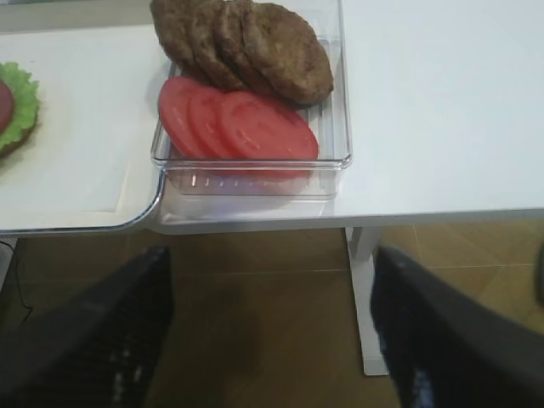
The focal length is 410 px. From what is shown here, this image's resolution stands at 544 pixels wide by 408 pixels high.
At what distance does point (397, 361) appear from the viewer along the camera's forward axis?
0.10 m

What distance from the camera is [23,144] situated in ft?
1.13

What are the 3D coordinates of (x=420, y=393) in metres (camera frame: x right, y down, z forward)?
(0.032, 0.044, 0.092)

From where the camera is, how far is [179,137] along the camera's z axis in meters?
0.27

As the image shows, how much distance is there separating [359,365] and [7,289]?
103.5 cm

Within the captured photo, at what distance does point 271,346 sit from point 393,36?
3.011 ft

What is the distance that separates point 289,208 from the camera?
0.30 meters

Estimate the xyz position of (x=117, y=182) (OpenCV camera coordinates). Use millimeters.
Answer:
(-120, -7, 320)

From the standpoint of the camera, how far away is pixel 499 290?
3.764 feet

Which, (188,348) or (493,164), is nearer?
(493,164)

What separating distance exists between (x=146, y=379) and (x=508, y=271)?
4.196 ft

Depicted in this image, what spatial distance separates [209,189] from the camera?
0.993 feet

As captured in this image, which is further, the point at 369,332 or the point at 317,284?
the point at 317,284

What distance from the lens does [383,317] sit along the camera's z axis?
0.11 metres

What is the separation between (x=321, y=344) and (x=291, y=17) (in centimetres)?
94.3

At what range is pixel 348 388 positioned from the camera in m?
1.04

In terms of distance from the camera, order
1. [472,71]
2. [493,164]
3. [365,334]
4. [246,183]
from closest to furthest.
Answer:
[246,183], [493,164], [472,71], [365,334]

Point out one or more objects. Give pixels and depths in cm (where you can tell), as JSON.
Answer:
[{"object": "lettuce", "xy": [25, 102], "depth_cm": 34.2}, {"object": "clear box", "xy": [256, 182]}]
